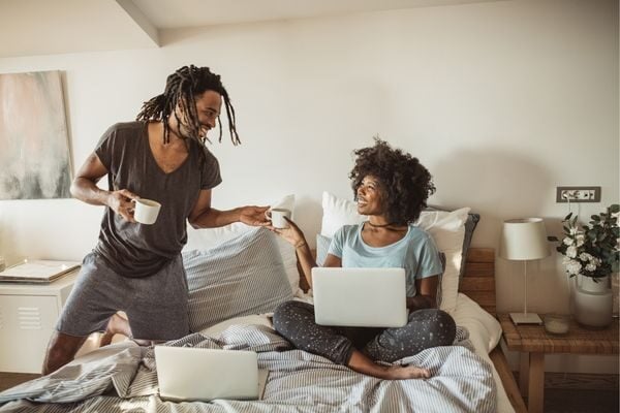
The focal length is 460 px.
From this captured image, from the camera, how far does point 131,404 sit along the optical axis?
1246 mm

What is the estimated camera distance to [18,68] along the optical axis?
8.13ft

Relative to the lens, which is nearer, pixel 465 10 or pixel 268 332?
pixel 268 332

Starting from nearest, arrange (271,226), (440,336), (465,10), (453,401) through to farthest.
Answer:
(453,401) < (440,336) < (271,226) < (465,10)

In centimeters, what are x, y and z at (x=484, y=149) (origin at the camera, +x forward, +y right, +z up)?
(219, 83, 27)

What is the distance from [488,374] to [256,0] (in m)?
1.80

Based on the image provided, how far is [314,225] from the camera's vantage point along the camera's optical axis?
2.38 m

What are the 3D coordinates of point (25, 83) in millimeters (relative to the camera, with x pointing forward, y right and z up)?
(2453, -1514, 657)

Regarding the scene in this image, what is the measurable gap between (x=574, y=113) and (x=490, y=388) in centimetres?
147

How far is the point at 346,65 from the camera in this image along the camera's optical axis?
224 cm

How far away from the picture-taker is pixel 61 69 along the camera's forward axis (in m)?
2.45

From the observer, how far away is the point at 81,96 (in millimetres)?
2461

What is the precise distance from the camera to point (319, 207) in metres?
2.37

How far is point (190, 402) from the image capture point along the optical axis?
1.28 metres

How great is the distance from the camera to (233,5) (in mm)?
2148

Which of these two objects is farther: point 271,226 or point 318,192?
point 318,192

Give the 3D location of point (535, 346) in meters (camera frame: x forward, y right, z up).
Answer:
(1.86, 0.91, -0.57)

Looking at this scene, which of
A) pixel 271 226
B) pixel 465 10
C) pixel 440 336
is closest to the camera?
pixel 440 336

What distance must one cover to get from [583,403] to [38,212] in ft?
9.79

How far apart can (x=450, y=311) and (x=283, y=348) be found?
802 mm

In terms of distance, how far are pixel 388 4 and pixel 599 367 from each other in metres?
2.03

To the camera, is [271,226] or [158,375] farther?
[271,226]

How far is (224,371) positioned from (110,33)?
1779mm
